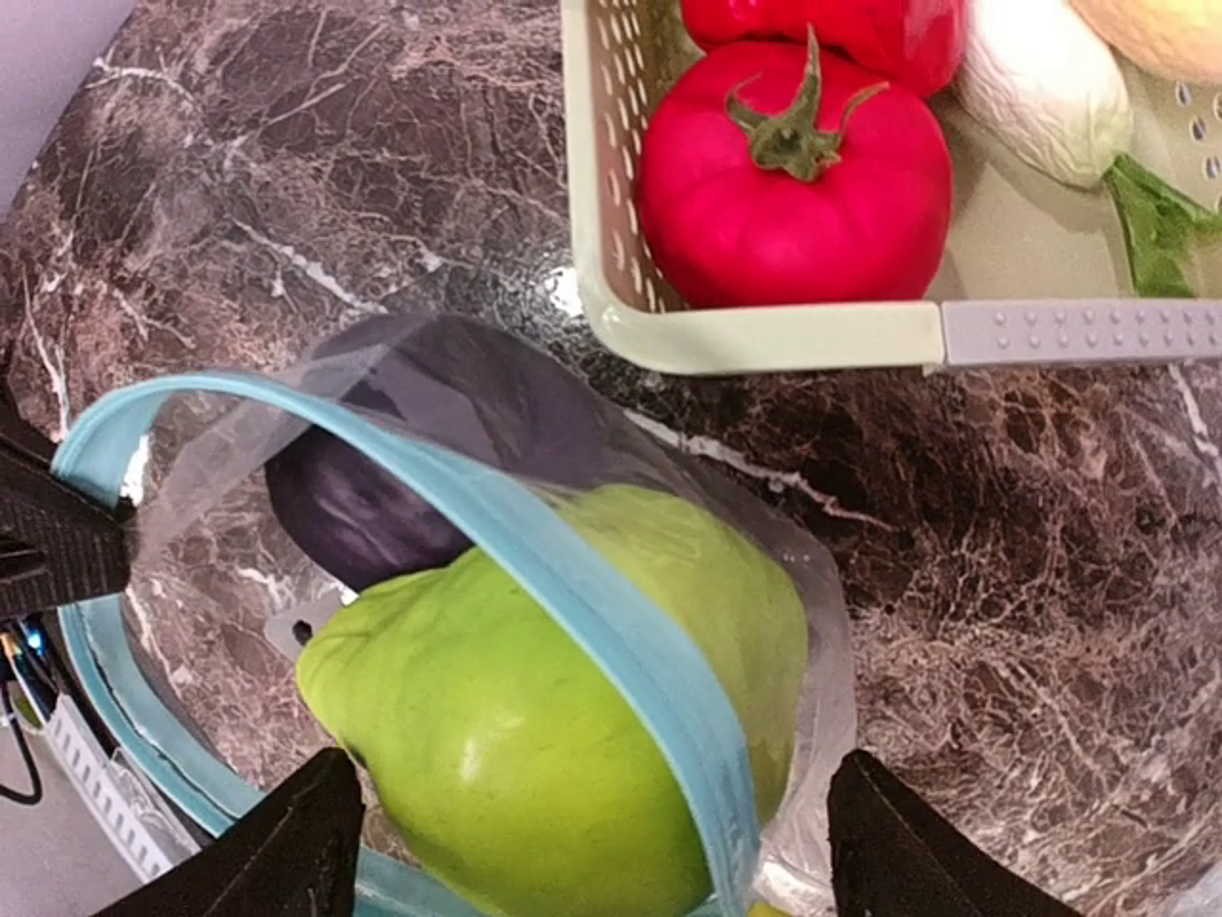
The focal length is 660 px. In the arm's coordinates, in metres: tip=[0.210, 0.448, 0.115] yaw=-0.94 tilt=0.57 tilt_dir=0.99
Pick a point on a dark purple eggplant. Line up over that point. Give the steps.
Dark purple eggplant: pixel (346, 501)
Where the gripper would land: (595, 792)
Error right in the image ≈ -0.055 m
Error up in the image ≈ 0.047 m
Image right, in the arm's axes = (cos(yaw), sin(yaw)) = (cos(-0.94), sin(-0.94)) = (0.590, -0.808)
Image up, in the arm's axes = (-sin(yaw), cos(yaw)) = (0.808, 0.590)
Move = error right × image right + error up × image up = -0.055 × (0.590, -0.808) + 0.047 × (0.808, 0.590) = (0.006, 0.072) m
Target = tip + move = (0.210, 0.448) + (0.006, 0.072) = (0.216, 0.520) m
Length of the move = √(0.006² + 0.072²) = 0.072 m
Lined up to begin with (within 0.02 m)? 0.072 ≥ 0.02, so no
